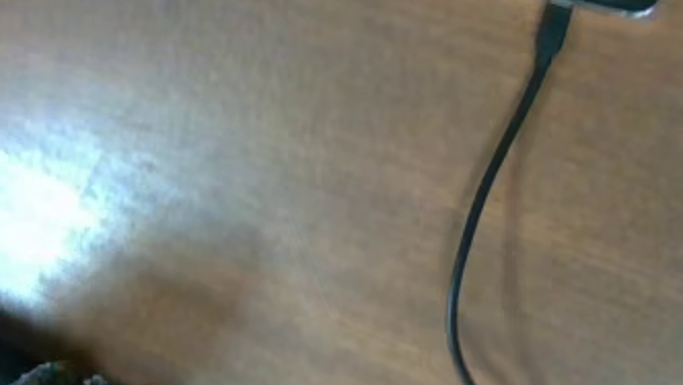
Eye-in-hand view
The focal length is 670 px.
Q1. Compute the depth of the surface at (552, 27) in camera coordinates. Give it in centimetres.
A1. ~25.6 cm

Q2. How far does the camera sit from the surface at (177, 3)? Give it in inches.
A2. ~12.9 in

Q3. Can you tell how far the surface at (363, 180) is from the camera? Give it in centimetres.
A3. ~29.6 cm

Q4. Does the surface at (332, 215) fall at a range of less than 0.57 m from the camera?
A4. Yes

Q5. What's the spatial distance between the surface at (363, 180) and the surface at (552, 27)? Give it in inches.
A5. ~4.1 in

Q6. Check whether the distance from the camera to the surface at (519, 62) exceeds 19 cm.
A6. Yes

